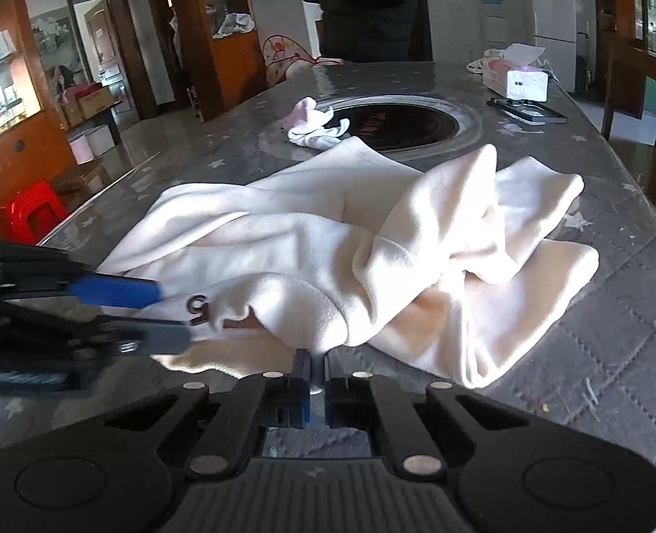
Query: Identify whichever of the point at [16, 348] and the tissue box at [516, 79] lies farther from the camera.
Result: The tissue box at [516, 79]
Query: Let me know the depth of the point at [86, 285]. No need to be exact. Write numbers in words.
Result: One hundred seventy-six millimetres
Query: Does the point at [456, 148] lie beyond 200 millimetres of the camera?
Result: Yes
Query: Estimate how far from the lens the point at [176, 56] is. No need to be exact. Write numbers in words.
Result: Three thousand three hundred thirty-five millimetres
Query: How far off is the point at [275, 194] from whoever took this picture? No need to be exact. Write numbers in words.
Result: Two hundred eighty-eight millimetres
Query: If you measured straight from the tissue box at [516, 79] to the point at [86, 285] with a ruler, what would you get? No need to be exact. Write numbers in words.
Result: Six hundred fifty-one millimetres
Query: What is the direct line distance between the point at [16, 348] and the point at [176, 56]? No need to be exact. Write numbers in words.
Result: Four thousand three hundred thirty millimetres
